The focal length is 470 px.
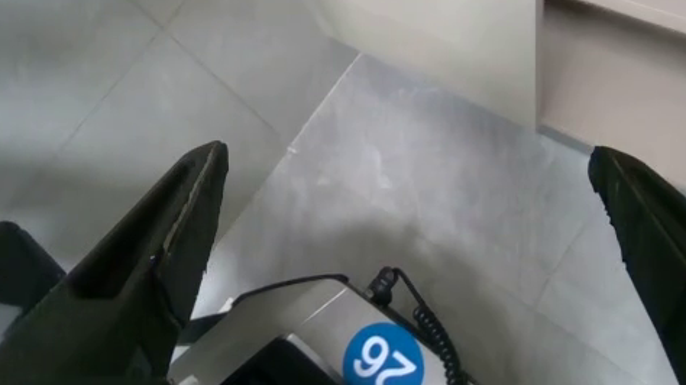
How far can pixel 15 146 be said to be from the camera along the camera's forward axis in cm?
58.3

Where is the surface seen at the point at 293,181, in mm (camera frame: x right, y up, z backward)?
(-94, 23, -922)

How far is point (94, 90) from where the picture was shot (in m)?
0.603

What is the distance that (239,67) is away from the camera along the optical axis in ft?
2.427

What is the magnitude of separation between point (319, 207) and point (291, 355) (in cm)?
35.3

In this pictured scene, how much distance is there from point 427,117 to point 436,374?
463 mm

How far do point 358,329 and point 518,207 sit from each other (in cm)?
34.3

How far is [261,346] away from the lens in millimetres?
579

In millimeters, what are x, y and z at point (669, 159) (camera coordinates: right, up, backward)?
(425, 42, -574)

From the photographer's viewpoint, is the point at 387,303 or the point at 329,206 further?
the point at 329,206

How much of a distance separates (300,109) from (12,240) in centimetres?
51.6

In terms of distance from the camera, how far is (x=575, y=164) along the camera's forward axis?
728mm

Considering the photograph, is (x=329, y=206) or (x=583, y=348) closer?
(x=583, y=348)

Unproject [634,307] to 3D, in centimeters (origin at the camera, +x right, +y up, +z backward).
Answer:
(40.7, -16.1, -62.8)

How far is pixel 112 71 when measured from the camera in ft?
1.981

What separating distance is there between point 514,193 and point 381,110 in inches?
11.68

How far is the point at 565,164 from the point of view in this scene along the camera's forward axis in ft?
2.404

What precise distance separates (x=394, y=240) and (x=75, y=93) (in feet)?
1.684

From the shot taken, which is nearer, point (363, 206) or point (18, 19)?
point (18, 19)

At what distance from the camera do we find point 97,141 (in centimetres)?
64.4

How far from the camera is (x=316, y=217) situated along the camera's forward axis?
87.6 cm
